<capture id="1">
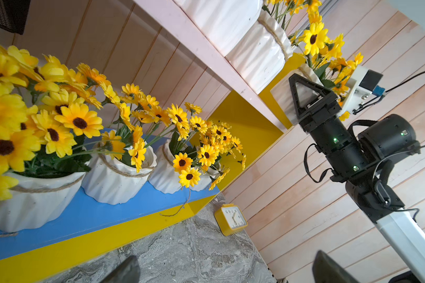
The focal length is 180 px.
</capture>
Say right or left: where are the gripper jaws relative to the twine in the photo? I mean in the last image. right
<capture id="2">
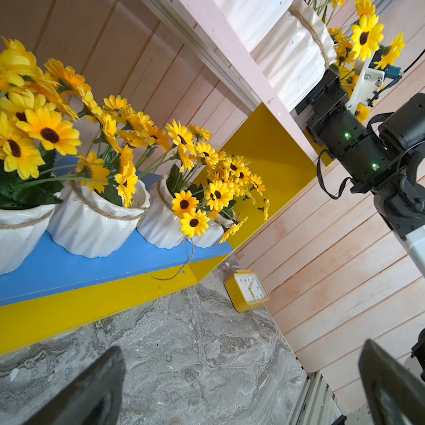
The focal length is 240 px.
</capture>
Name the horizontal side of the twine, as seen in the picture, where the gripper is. right
